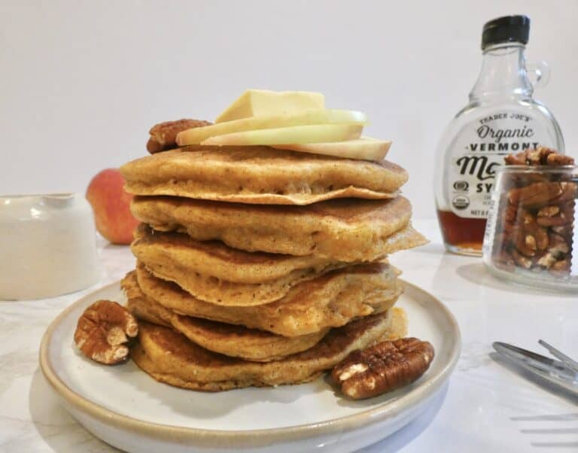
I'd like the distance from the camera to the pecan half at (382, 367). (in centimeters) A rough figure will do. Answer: 19 cm
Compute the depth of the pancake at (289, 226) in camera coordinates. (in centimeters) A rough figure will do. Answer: 19 cm
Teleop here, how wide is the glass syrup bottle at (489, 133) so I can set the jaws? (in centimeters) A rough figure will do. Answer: 8 cm
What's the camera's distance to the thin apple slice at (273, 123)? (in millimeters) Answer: 213 mm
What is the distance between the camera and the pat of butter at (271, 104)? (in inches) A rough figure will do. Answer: 9 in
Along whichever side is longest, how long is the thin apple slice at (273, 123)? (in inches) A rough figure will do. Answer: 3 in
